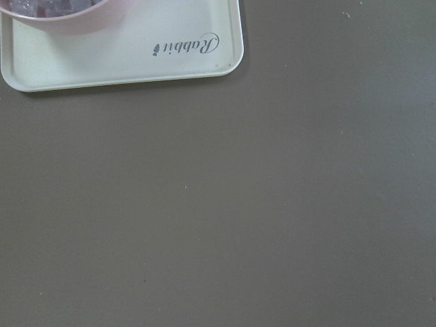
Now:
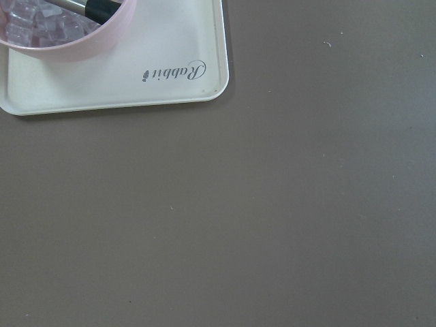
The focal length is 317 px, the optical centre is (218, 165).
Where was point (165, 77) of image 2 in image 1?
[177, 51]
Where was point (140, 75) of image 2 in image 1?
[151, 49]
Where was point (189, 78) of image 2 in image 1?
[202, 51]
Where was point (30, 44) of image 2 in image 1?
[35, 15]
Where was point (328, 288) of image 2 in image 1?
[344, 268]
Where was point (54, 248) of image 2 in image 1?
[66, 228]
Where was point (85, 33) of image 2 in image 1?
[92, 3]
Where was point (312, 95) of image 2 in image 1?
[330, 70]
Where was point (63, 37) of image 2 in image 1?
[69, 8]
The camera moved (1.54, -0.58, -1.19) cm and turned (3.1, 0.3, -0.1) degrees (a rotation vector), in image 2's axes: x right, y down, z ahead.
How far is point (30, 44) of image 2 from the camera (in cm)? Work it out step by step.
Same point in image 1: (35, 15)
Lens distortion: small
Without the rotation = (35, 15) rotated by (-3.1, -0.3, 0.1) degrees = (37, 35)
Disparity in y = 35 - 44 = -9 px, too small to triangulate
Estimated depth ≈ 37.1 cm
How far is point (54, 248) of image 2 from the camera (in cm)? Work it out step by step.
Same point in image 1: (66, 228)
Lens distortion: small
Without the rotation = (66, 228) rotated by (-3.1, -0.3, 0.1) degrees = (62, 246)
Disparity in x = 62 - 54 = 8 px, too small to triangulate
Estimated depth ≈ 38.7 cm
